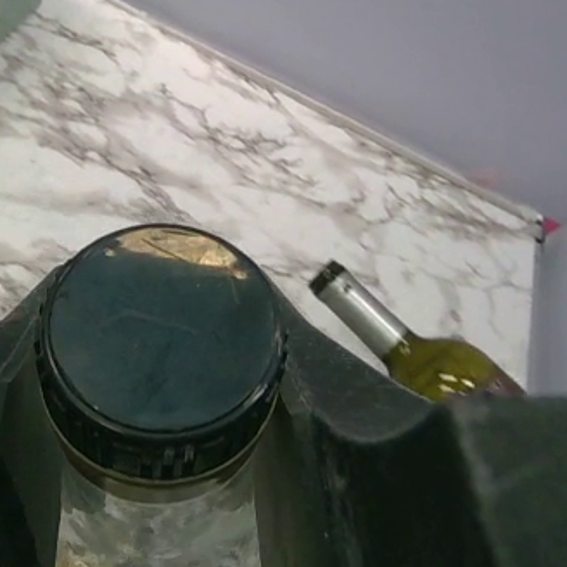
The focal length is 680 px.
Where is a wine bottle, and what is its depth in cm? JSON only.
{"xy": [439, 369], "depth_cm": 43.3}
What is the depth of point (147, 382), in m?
0.098
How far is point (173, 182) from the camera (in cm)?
67.0
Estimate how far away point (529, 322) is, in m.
0.706
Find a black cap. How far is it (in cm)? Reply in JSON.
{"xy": [159, 348], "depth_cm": 10.2}
